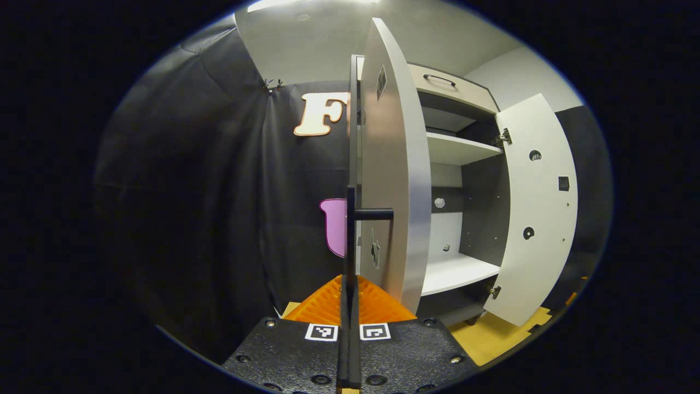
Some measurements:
<question>I want to know how far the surface at <275, 295> is from the camera.</question>
<answer>334 millimeters.</answer>
<question>Camera-to-surface at <312, 178> range?</question>
<answer>352 millimeters.</answer>
<question>Please report the distance between the lens and the surface at <286, 126>.</question>
<answer>351 millimeters.</answer>
